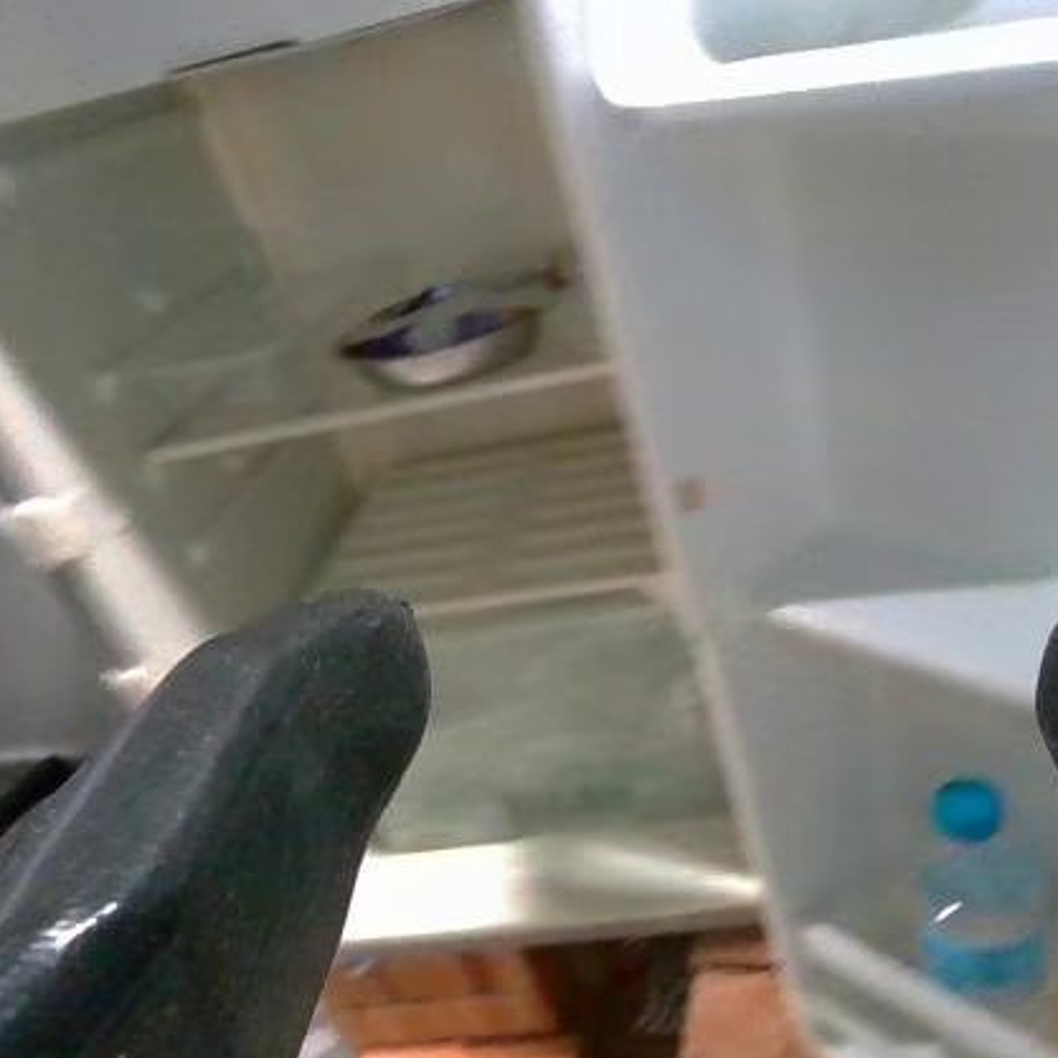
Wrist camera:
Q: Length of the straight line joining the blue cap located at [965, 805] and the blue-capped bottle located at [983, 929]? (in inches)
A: Close to 2.8 in.
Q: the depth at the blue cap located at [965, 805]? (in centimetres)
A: About 47.5 cm.
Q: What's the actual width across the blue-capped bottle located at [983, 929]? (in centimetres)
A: About 5.7 cm.
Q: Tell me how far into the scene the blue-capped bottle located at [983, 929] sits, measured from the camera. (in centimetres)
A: Roughly 49.6 cm from the viewpoint.
